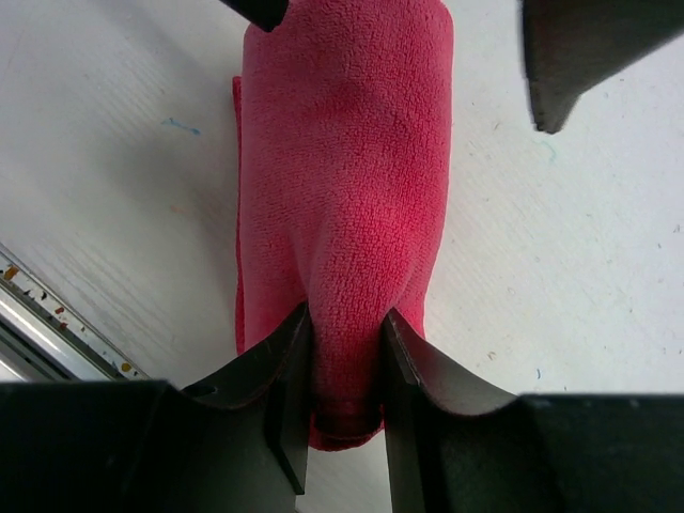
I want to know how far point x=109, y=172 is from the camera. 17.1 cm.
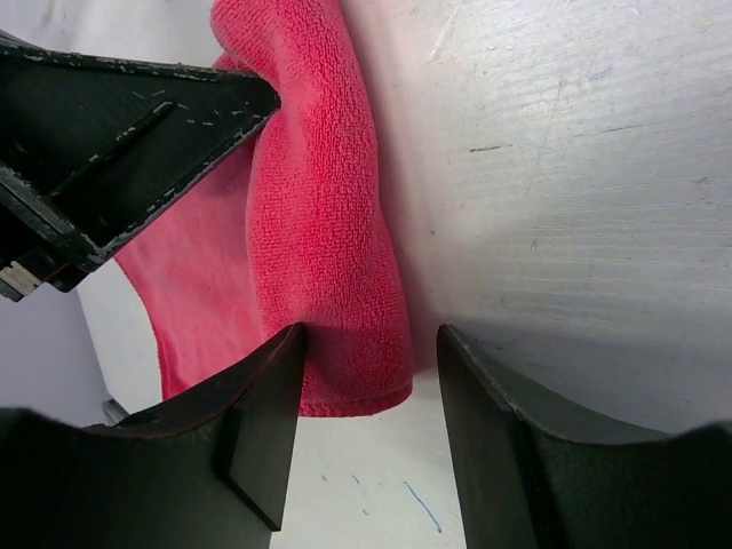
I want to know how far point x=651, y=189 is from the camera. 9.8 cm.
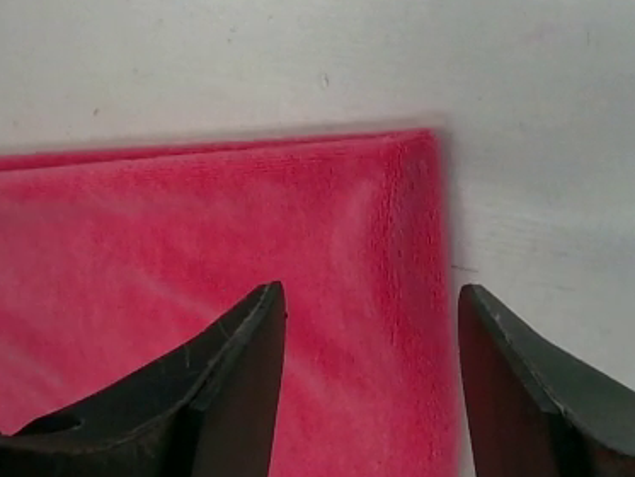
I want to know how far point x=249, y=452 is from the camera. 11.1 cm.
